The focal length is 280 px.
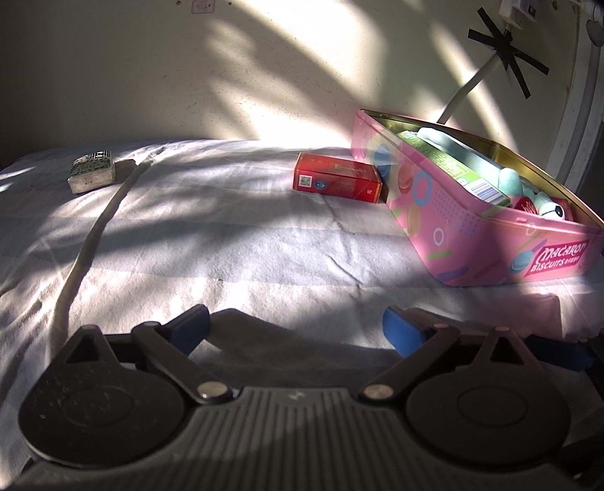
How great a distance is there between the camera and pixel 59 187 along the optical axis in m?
0.261

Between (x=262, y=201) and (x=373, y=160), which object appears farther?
(x=373, y=160)

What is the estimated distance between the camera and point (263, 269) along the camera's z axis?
194mm

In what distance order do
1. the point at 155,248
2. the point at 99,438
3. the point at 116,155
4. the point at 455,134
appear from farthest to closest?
the point at 455,134 → the point at 116,155 → the point at 155,248 → the point at 99,438

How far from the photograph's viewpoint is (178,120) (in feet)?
1.308

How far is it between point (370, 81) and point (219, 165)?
10.54 inches

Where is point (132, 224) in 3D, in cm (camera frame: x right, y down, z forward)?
(-14.2, -1.6, 21.8)

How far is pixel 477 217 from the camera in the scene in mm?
158

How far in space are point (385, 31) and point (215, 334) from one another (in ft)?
1.471

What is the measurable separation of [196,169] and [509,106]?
0.572m

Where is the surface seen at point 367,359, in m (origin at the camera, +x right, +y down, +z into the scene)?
(0.041, 0.065, 0.144)

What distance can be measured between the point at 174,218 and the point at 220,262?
7.2 centimetres

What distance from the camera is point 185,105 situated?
0.384 metres

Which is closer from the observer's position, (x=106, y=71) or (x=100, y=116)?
(x=106, y=71)

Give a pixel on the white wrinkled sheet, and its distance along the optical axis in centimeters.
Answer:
(234, 242), 21.3 centimeters

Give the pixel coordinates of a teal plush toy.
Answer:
(549, 204)

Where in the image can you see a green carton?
[449,166]

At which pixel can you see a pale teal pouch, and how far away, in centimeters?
[449,142], 34.2 centimeters

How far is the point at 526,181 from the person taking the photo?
330 millimetres

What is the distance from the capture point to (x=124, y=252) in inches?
7.48

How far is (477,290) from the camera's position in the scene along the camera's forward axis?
19.2cm
